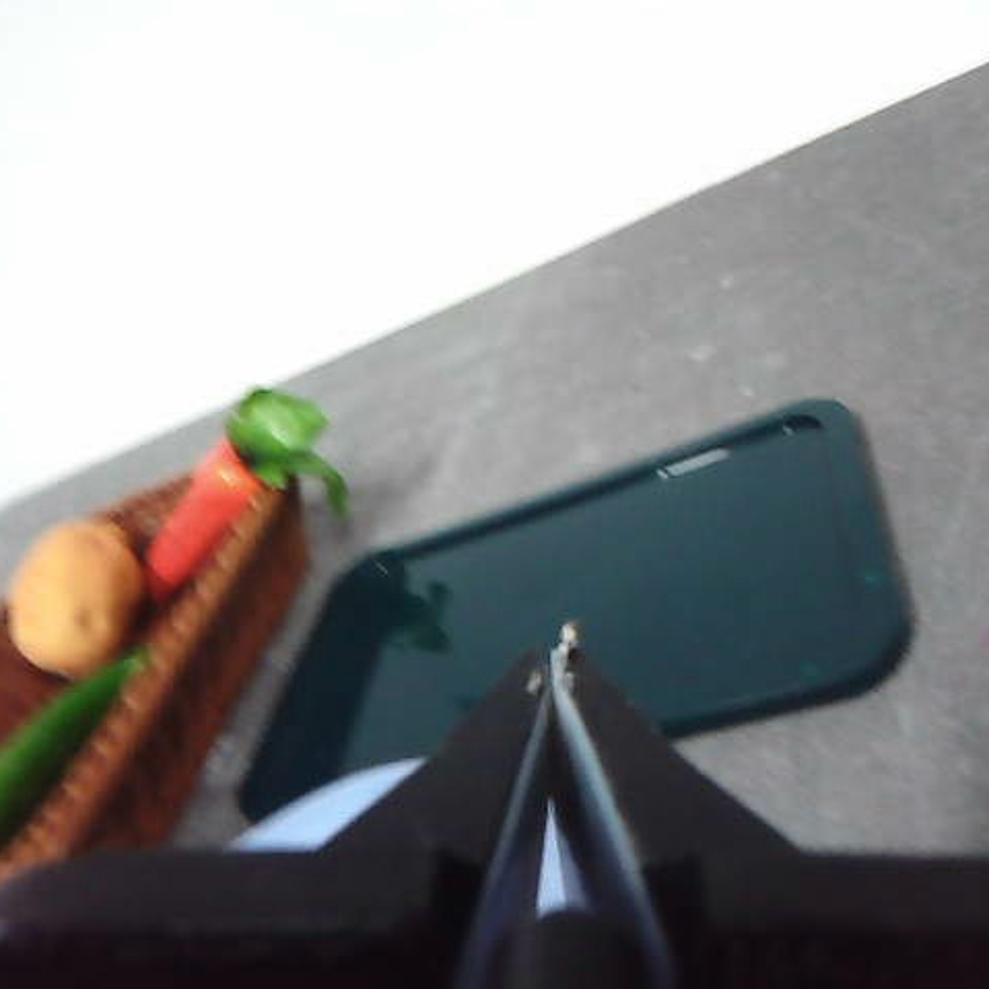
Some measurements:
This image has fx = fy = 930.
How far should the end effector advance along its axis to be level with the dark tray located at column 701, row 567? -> Around 21.7cm forward.
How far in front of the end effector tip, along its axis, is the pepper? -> Looks like 24.1cm.
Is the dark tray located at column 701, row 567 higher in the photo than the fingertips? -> Yes.
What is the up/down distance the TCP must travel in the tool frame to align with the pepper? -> Nudge it 19.3cm down.
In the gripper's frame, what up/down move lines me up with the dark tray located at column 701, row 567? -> Go 8.4cm down.
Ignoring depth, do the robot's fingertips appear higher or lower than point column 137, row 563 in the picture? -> The robot's fingertips are lower in the picture.
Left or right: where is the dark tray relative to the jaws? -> Right, judging by the image.
